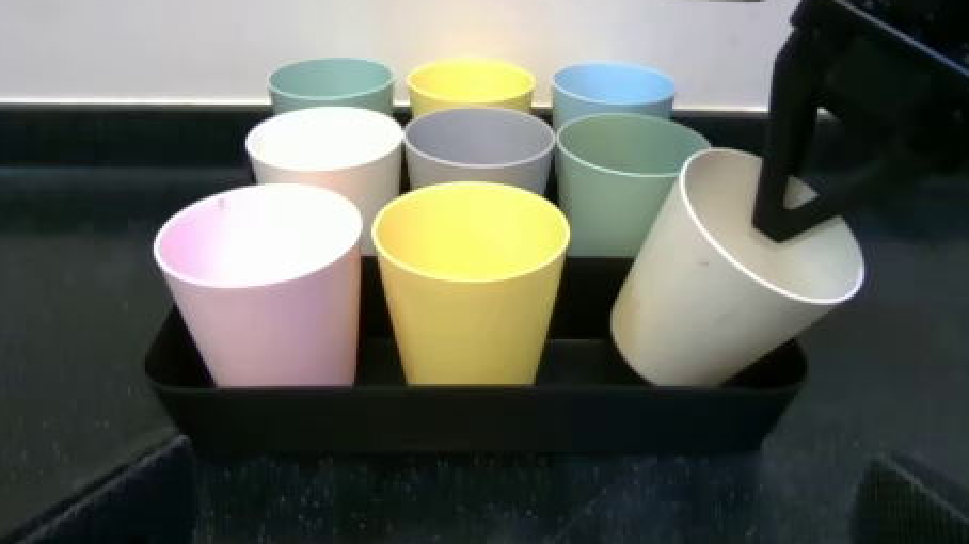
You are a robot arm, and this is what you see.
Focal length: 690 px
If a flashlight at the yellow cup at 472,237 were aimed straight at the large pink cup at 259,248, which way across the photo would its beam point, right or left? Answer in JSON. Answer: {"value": "left"}
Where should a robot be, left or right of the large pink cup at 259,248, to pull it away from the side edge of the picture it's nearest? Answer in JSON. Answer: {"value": "right"}
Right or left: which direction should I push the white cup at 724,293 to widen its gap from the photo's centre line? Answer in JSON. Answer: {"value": "right"}
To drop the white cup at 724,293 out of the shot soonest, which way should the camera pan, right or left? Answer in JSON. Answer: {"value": "left"}
